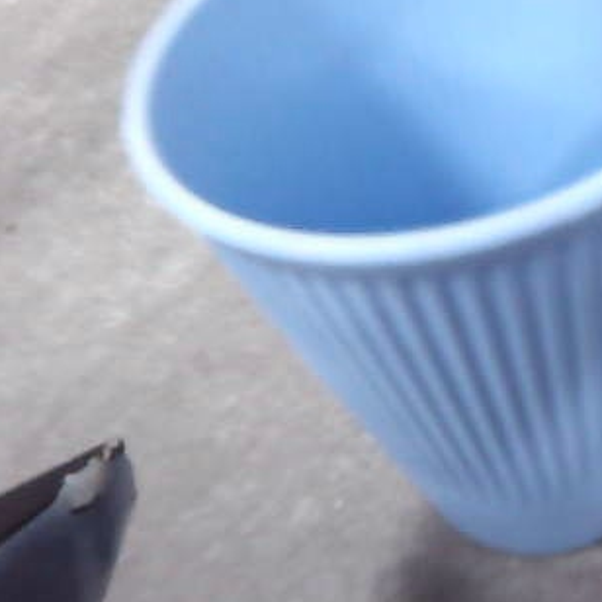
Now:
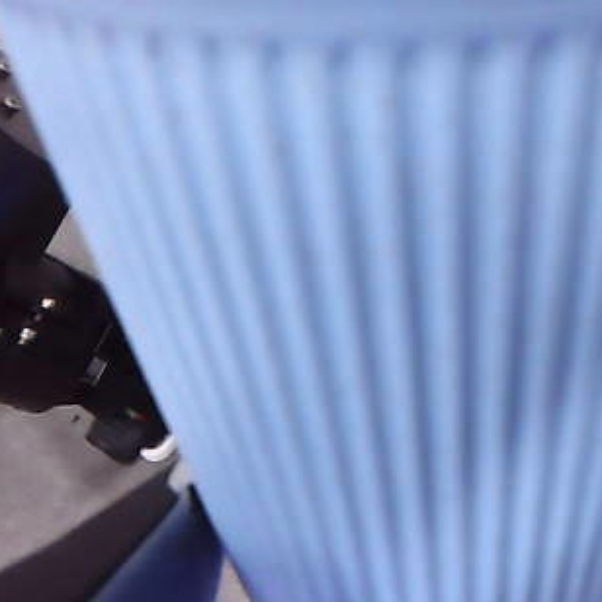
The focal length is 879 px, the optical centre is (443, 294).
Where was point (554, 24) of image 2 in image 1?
moved
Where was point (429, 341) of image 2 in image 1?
moved
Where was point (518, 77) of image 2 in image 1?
moved
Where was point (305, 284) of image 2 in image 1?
moved
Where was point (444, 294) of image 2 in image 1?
moved
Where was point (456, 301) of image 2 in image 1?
moved
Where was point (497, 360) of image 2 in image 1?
moved
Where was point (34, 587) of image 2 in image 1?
on the gripper
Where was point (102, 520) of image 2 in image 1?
on the gripper
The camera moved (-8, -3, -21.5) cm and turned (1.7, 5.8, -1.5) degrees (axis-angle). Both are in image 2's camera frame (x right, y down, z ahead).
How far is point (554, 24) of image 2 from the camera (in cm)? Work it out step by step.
In image 1: it moved, so can't triangulate
Depth by eye ~ 5.1 cm
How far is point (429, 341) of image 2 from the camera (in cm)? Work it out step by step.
In image 1: it moved, so can't triangulate
Depth by eye ~ 6.6 cm
